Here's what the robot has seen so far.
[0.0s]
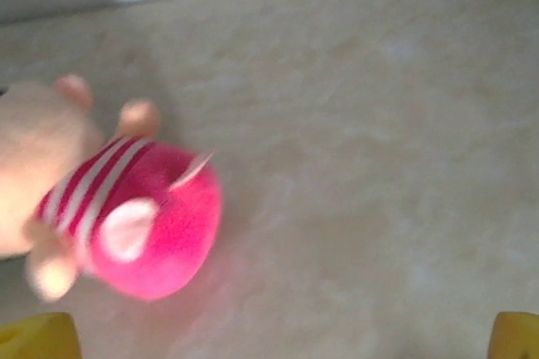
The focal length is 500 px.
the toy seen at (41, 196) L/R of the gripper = left
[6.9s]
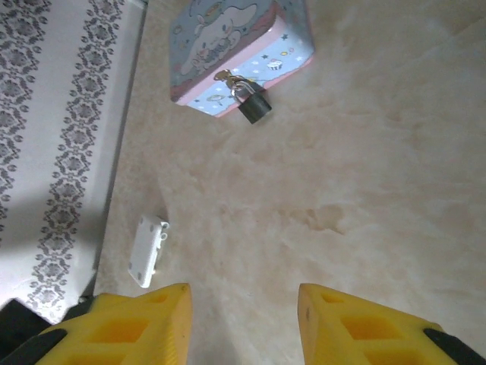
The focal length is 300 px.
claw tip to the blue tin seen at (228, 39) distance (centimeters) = 29
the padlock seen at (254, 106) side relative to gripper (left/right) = right
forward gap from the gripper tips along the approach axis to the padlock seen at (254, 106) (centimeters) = 29
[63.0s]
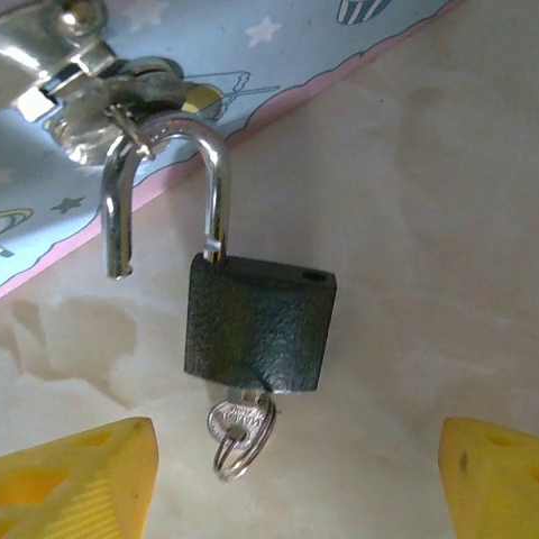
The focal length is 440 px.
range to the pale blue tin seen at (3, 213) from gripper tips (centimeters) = 7
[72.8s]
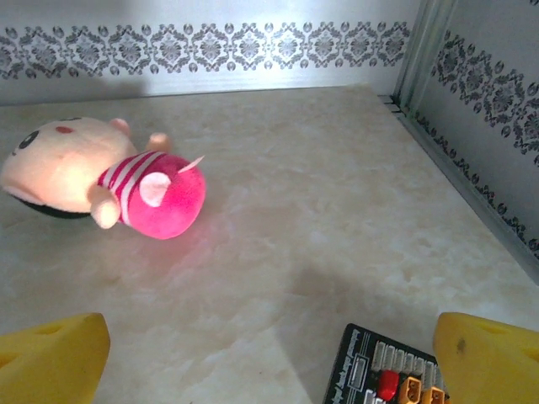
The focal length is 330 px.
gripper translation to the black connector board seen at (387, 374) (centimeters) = 8 to the right / 13 down / 8 forward
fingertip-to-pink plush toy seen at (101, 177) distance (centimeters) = 26
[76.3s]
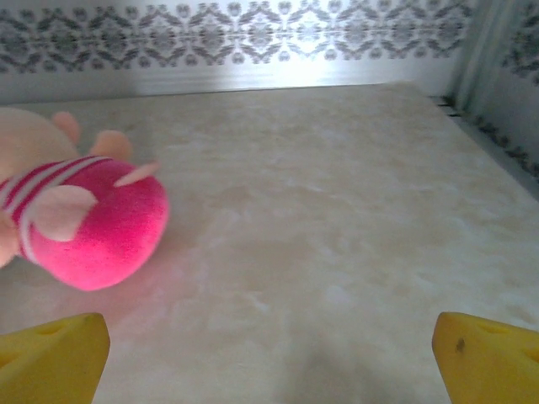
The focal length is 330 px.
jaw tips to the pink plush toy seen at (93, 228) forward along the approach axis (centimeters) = 9
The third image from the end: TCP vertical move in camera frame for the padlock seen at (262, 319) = up
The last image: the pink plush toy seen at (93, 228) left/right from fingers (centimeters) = 9 to the left
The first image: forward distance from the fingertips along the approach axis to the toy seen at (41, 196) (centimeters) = 15
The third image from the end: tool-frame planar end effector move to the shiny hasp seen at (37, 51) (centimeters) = 3 to the left / 7 up
